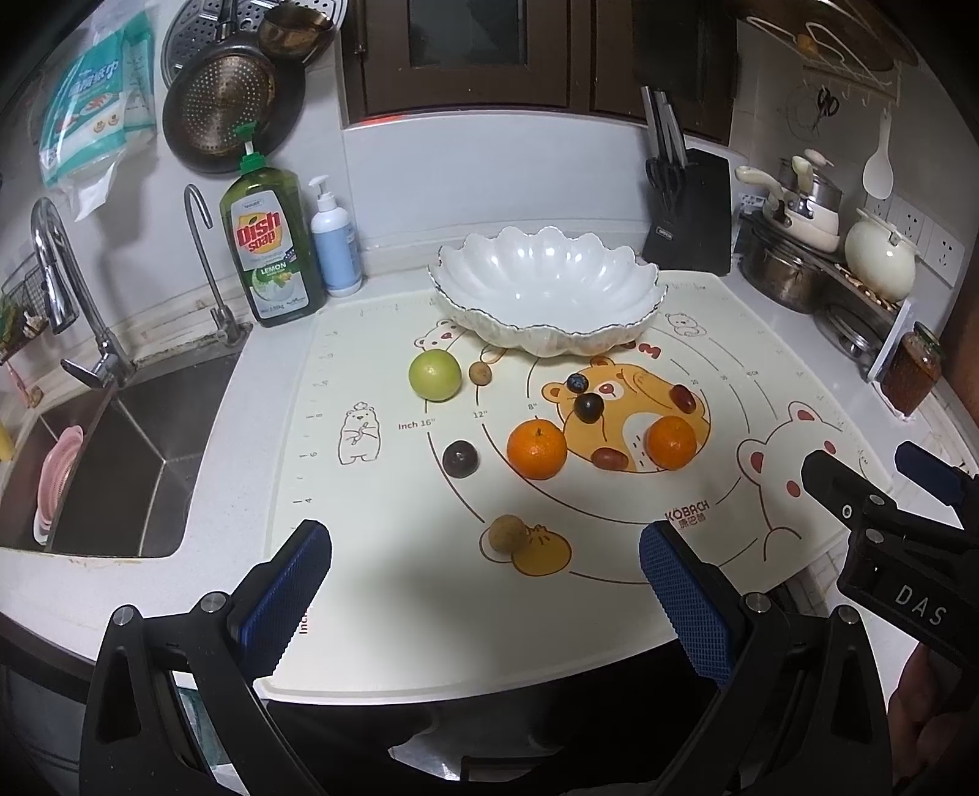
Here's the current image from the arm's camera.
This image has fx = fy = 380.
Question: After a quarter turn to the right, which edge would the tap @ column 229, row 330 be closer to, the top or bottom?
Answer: top

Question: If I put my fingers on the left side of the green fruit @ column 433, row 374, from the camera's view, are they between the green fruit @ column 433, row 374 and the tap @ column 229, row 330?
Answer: yes

